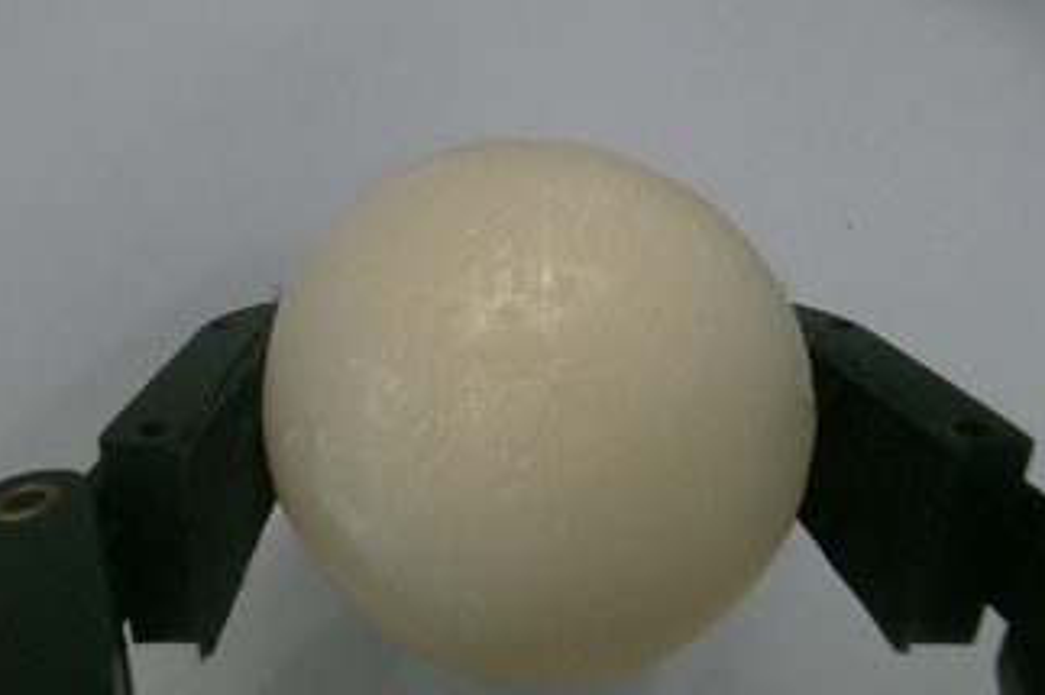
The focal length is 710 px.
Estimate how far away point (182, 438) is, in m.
0.067
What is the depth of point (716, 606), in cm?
7.0
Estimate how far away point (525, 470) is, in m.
0.067
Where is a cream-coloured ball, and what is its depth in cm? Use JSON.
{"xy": [538, 389], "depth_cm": 6.9}
